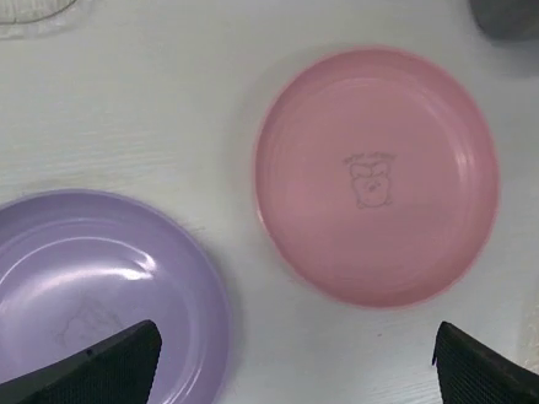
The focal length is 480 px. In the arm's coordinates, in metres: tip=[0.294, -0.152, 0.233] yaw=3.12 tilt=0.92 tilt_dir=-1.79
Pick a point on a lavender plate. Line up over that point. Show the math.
Lavender plate: pixel (57, 270)
Where the gripper would land: (234, 299)
Offset right in the image ≈ -0.123 m
Offset up in the image ≈ 0.020 m
Image right, in the arm's axes = (cos(yaw), sin(yaw)) = (cos(3.12), sin(3.12)) = (-1.000, 0.022)
Image up, in the arm's axes = (-sin(yaw), cos(yaw)) = (-0.022, -1.000)
Move = offset right * image right + offset up * image up = -0.123 * (-1.000, 0.022) + 0.020 * (-0.022, -1.000) = (0.123, -0.023) m
New position = tip + move = (0.294, -0.152) + (0.123, -0.023) = (0.417, -0.175) m
Length of the move = sqrt(0.123^2 + (-0.023)^2) = 0.125 m
Lined up before moving (within 0.02 m)? 0.125 >= 0.02, so no
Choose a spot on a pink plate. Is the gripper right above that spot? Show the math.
Pink plate: pixel (378, 177)
Where the gripper would land: (234, 299)
Offset right in the image ≈ 0.113 m
Offset up in the image ≈ 0.098 m
Image right, in the arm's axes = (cos(yaw), sin(yaw)) = (cos(3.12), sin(3.12)) = (-1.000, 0.022)
Image up, in the arm's axes = (-sin(yaw), cos(yaw)) = (-0.022, -1.000)
Move = offset right * image right + offset up * image up = 0.113 * (-1.000, 0.022) + 0.098 * (-0.022, -1.000) = (-0.115, -0.096) m
New position = tip + move = (0.294, -0.152) + (-0.115, -0.096) = (0.179, -0.248) m
Length of the move = sqrt((-0.115)^2 + (-0.096)^2) = 0.150 m
Lined up (within 0.02 m)? 0.150 >= 0.02, so no
